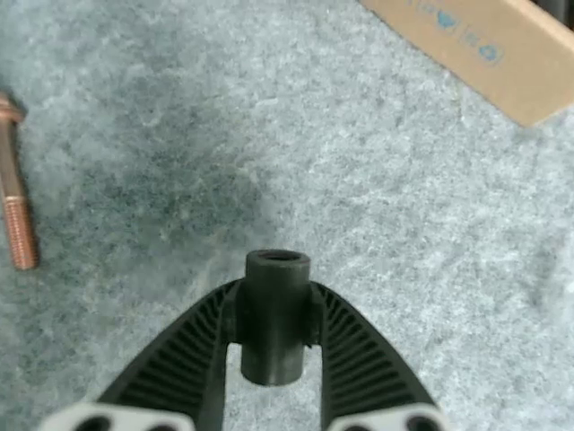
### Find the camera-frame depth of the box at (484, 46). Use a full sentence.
Along the camera's viewing axis, the box at (484, 46) is 167 mm out.

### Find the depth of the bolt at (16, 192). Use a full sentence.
Along the camera's viewing axis, the bolt at (16, 192) is 169 mm out.

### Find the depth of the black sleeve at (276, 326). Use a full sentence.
Along the camera's viewing axis, the black sleeve at (276, 326) is 112 mm out.

